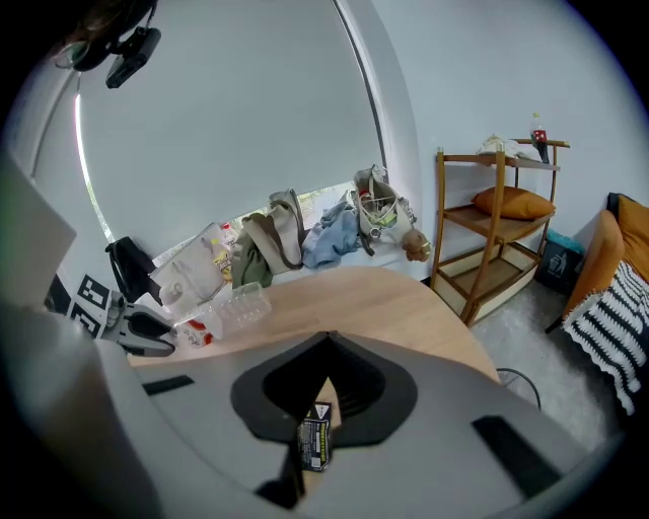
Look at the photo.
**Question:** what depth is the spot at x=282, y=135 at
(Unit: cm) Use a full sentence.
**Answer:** Measured from the camera, the spot at x=282, y=135 is 50.8 cm away.

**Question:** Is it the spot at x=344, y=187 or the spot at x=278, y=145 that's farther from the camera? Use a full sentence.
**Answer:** Ranking the spot at x=344, y=187 and the spot at x=278, y=145 by depth, the farther comes out as the spot at x=344, y=187.

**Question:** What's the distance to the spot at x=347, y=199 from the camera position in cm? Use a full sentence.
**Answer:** Judging by eye, the spot at x=347, y=199 is 59.5 cm from the camera.

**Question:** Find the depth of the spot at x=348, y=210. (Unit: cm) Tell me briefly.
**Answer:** The spot at x=348, y=210 sits 57.8 cm from the camera.

